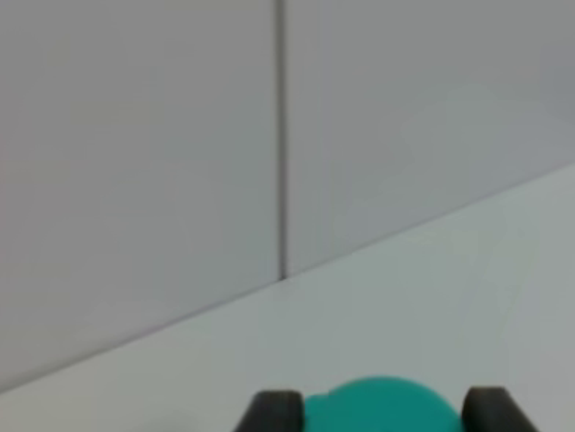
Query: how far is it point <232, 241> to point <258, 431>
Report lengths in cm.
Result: 49.0 centimeters
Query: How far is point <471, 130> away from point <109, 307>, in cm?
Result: 30.1 centimeters
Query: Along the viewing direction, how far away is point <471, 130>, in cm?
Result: 67.5 centimeters
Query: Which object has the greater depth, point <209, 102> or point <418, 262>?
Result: point <418, 262>
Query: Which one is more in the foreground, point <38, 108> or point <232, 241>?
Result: point <38, 108>
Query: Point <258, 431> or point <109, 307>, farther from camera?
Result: point <109, 307>
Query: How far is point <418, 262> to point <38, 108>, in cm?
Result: 31.6 centimeters
